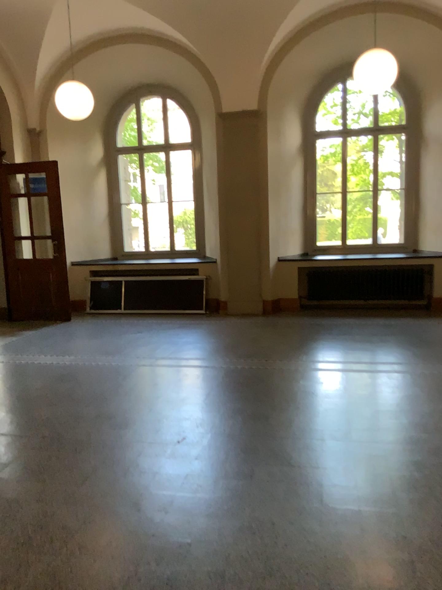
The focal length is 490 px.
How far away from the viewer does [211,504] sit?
2.63 metres

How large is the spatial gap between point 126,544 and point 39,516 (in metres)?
0.57

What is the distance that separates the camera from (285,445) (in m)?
3.30

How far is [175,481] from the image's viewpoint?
9.46 ft

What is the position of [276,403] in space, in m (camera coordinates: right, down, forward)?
(0.47, 0.96, 4.07)

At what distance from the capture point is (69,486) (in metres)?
2.87

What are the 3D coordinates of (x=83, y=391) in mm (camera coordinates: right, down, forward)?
(-1267, 953, 4508)

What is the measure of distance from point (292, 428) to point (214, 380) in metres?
1.32

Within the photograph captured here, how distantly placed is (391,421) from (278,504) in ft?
4.63

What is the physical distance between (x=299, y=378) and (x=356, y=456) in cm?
159

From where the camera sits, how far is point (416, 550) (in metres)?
2.21

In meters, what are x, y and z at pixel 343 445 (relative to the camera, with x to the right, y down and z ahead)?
(0.83, 1.05, 3.28)

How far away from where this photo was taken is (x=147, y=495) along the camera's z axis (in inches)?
108

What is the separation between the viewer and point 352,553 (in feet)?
7.22

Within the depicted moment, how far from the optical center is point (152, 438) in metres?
3.50

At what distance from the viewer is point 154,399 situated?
428cm
